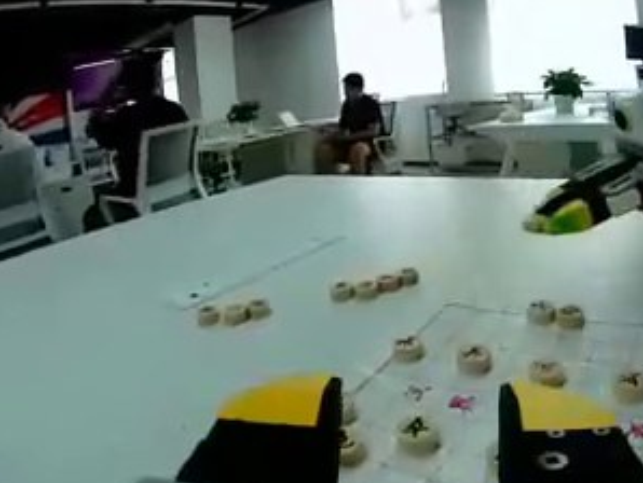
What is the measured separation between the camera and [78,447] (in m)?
0.29

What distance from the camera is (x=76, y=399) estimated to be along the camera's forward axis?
34.9 centimetres

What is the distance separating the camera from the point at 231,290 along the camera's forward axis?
0.56m

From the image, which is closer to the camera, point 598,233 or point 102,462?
point 102,462

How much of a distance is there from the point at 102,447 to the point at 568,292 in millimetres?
443

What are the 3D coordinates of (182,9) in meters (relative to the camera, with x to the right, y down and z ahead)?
(-2.207, -3.298, 5.931)

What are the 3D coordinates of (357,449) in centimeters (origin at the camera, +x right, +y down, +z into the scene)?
(1.7, 12.9, 26.2)

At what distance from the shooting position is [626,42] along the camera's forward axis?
3.19 meters

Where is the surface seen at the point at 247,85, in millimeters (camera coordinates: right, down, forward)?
(-1233, -2405, 6847)

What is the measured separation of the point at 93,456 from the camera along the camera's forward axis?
0.28 metres

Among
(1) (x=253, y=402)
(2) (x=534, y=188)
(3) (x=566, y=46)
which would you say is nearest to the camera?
(1) (x=253, y=402)

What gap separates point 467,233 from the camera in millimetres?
637

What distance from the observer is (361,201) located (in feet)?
3.04

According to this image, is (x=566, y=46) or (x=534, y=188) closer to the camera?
(x=534, y=188)

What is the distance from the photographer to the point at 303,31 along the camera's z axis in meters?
5.95

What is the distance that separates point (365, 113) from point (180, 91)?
3735 mm

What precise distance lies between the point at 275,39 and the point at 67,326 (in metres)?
6.57

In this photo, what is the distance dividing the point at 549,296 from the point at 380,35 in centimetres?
547.7

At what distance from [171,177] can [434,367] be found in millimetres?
2313

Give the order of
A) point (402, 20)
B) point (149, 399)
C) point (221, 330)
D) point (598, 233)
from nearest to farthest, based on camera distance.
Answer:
1. point (149, 399)
2. point (221, 330)
3. point (598, 233)
4. point (402, 20)

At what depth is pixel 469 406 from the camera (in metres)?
0.29

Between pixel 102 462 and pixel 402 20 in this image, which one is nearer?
pixel 102 462

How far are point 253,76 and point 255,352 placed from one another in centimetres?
689.3
